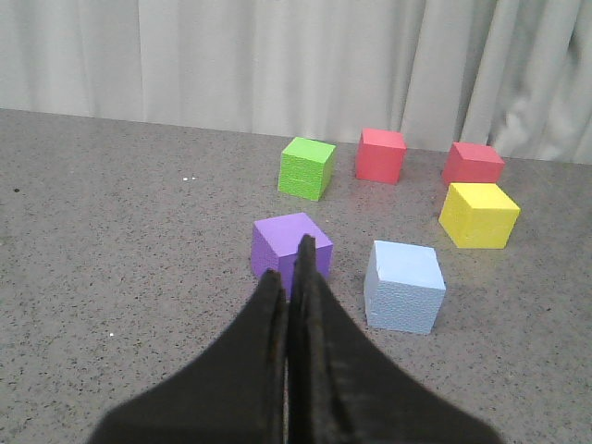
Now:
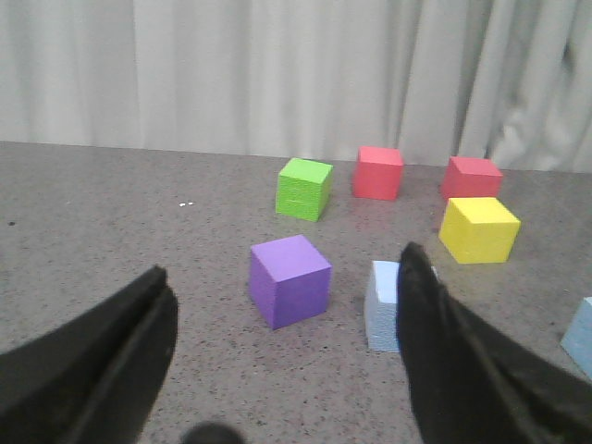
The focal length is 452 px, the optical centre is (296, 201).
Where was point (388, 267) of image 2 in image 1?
[389, 247]
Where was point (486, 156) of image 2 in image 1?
[488, 143]
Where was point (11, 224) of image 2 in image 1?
[16, 190]
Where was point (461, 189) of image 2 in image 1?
[462, 174]
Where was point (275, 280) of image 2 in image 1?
[277, 255]
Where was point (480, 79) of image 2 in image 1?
[487, 65]
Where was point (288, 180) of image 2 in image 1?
[291, 159]
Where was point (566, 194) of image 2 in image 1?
[565, 185]
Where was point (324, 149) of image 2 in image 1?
[327, 130]
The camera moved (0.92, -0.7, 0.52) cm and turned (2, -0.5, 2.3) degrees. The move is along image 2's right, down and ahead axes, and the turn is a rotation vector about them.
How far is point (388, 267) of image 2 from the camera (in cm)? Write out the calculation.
Match in image 1: (389, 247)
Lens distortion: small
With the camera's turn undone = (389, 247) rotated by (-2, 0.5, -2.3) degrees = (396, 259)
Disparity in x = 396 − 388 = 8 px, too small to triangulate
Depth by eye ≈ 43.8 cm
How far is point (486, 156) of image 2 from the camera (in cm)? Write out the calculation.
Match in image 1: (488, 143)
Lens distortion: small
With the camera's turn undone = (488, 143) rotated by (-2, 0.5, -2.3) degrees = (490, 151)
Disparity in y = 151 − 156 = -5 px, too small to triangulate
Depth by eye ≈ 83.1 cm
